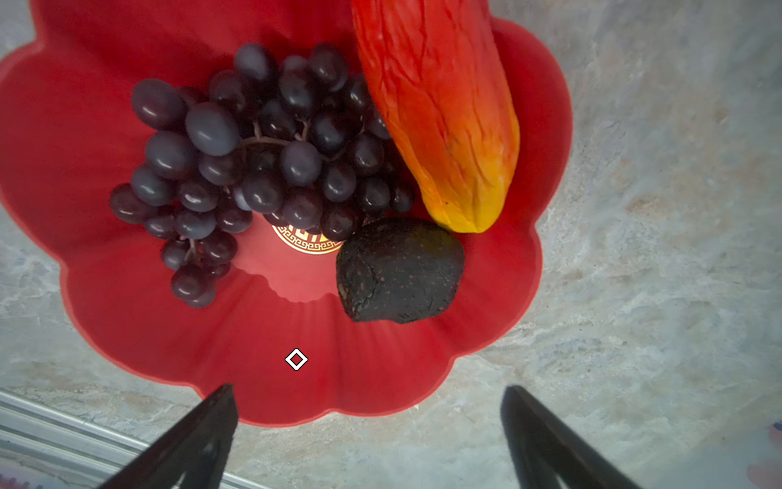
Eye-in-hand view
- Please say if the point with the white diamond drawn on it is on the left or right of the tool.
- left
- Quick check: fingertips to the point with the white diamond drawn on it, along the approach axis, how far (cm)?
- 7.8 centimetres
